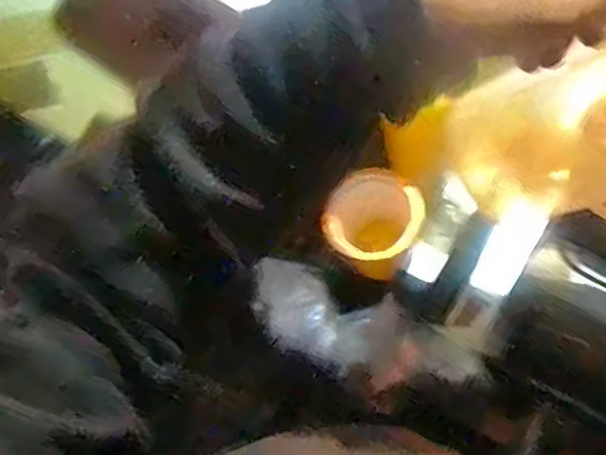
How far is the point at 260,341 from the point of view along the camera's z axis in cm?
52.6

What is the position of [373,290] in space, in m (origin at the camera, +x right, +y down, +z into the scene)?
(0.057, 0.049, 0.524)

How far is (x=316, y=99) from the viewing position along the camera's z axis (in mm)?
315

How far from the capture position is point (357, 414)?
0.507 meters

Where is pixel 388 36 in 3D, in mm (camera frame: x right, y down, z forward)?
(39, -84, 303)

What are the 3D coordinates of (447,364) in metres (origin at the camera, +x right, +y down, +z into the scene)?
(0.112, 0.106, 0.505)

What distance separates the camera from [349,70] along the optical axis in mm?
311

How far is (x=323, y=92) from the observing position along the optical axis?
0.314m

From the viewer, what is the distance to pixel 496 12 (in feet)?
0.820

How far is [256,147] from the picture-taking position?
1.038 feet

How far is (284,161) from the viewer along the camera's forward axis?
0.330m

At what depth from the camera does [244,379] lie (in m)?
0.523
